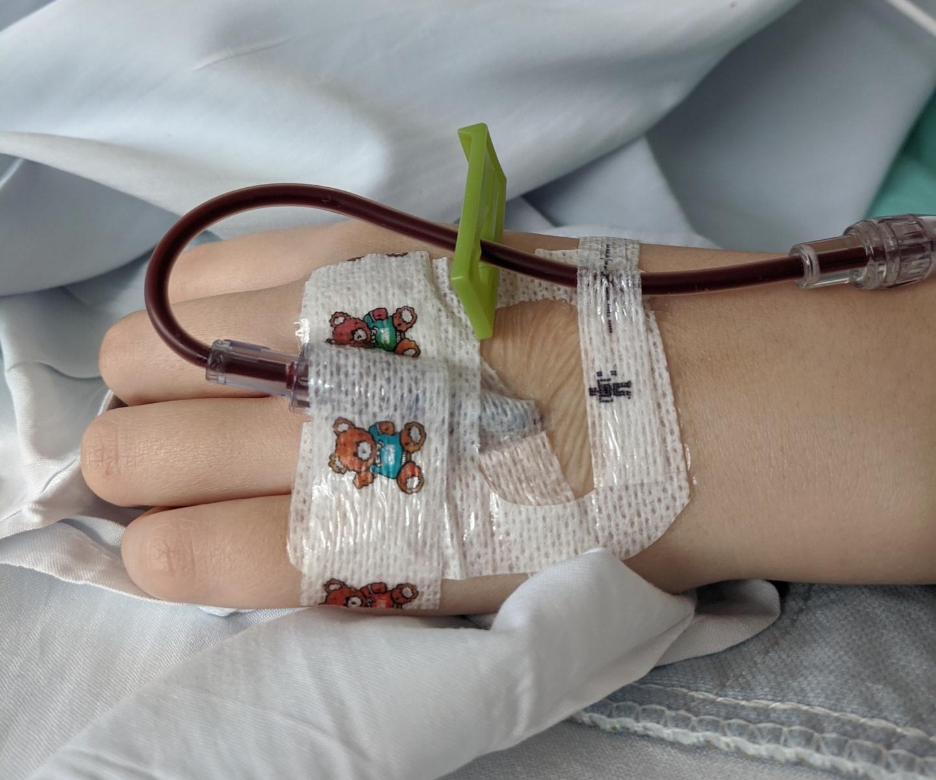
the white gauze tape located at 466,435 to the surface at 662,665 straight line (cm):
4.9
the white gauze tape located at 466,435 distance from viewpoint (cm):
18.0
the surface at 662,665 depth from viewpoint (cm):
18.5
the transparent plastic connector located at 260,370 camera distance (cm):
16.9
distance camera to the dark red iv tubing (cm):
17.8
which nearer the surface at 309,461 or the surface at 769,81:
surface at 309,461
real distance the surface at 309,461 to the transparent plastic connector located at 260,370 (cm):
1.9
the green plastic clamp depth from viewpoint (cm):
17.5
